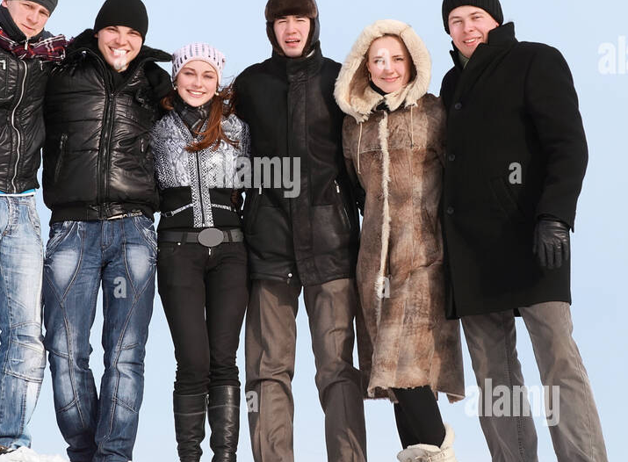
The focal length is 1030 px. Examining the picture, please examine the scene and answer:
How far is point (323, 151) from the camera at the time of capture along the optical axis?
639 cm

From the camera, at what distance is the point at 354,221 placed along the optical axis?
21.2 ft

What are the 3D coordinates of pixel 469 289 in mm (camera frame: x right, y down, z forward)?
(867, 326, 5821)

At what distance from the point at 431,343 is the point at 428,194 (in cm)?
86

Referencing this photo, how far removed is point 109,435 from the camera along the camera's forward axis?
6145 mm

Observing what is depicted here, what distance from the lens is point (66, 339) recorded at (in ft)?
20.4

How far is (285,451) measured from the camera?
6496 mm

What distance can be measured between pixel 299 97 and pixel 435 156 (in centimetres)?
97

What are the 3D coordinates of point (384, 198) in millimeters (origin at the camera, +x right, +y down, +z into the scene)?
(407, -187, 6009)

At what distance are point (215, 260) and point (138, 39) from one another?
58.9 inches

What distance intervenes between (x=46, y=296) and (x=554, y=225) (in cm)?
305

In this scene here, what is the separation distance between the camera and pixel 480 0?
245 inches

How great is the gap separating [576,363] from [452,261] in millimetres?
862

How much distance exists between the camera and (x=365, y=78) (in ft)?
20.4

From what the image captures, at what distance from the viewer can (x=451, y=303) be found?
5.93 meters

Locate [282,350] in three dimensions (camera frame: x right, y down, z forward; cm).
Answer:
(-20, 75, 650)

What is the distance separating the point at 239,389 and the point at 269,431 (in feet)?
1.10

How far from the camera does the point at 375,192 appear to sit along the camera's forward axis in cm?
606
